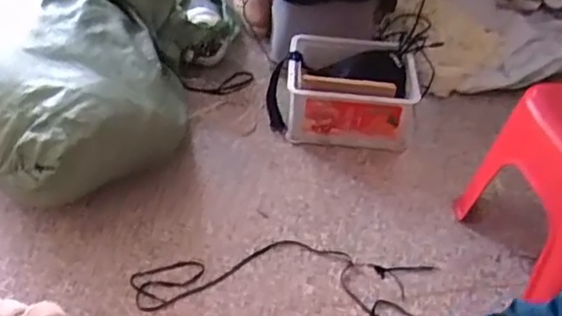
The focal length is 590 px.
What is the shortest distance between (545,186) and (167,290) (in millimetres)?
693

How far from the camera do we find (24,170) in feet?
3.33

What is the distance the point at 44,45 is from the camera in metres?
1.12

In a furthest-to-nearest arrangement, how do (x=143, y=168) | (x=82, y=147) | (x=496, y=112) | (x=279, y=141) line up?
(x=496, y=112) → (x=279, y=141) → (x=143, y=168) → (x=82, y=147)

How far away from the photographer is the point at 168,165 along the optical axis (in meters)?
1.20

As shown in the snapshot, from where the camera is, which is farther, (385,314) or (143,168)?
(143,168)

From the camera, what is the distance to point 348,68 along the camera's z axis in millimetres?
1309

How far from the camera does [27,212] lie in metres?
1.17

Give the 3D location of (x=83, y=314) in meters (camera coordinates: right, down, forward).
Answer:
(-0.344, 0.272, 1.030)

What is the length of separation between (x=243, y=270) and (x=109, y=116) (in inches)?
14.51

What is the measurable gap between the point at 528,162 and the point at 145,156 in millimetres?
715

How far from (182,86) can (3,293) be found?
0.65 m

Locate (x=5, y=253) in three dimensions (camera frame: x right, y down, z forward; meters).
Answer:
(-0.512, 0.178, 1.098)

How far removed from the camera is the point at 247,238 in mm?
1146

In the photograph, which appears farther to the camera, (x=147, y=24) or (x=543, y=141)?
(x=147, y=24)

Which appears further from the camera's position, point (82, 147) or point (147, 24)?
point (147, 24)

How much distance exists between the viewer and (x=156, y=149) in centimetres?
114.9

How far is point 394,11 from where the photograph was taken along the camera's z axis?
1.70 m

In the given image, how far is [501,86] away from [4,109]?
1226 millimetres

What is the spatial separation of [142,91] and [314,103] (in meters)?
0.37

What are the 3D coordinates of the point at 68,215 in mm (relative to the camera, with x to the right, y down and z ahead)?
(-406, 109, 1130)

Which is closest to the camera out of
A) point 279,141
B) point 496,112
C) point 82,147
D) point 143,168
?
point 82,147

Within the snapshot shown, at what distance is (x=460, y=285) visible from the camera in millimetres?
1112
